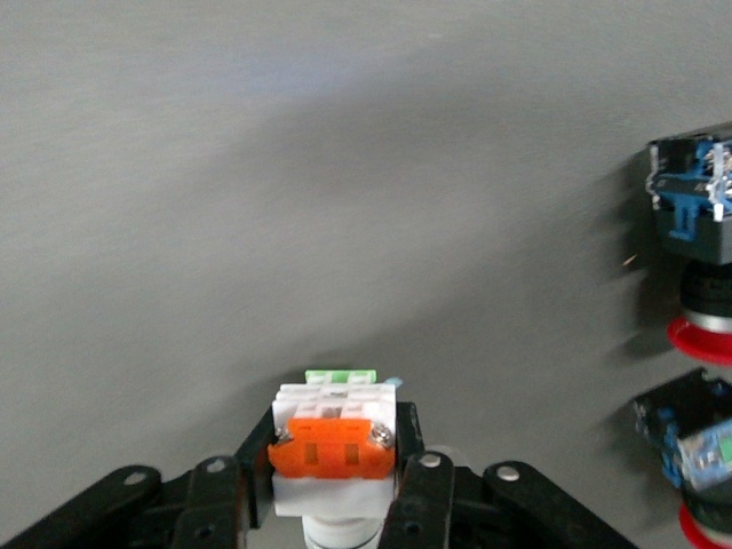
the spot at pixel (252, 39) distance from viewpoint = 13.1 centimetres
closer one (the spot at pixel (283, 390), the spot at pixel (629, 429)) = the spot at pixel (283, 390)
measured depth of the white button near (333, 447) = 12.4 centimetres
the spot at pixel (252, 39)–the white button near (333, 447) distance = 12.1 centimetres
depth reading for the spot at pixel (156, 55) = 13.0 centimetres
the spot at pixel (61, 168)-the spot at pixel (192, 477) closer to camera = the spot at pixel (192, 477)
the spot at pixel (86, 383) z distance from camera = 16.4 centimetres
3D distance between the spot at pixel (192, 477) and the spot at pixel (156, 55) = 11.9 centimetres
